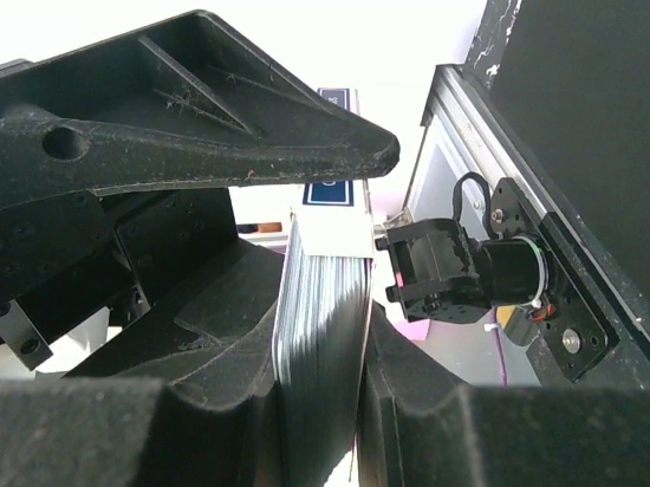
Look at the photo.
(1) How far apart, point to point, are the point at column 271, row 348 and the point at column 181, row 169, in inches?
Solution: 2.0 in
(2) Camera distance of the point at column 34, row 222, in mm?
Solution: 133 mm
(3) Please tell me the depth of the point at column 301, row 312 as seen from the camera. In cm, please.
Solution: 8.9 cm
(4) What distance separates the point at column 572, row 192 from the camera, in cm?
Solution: 38.1 cm
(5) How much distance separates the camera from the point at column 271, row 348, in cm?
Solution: 9.5 cm
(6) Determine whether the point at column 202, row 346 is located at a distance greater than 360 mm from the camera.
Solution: no
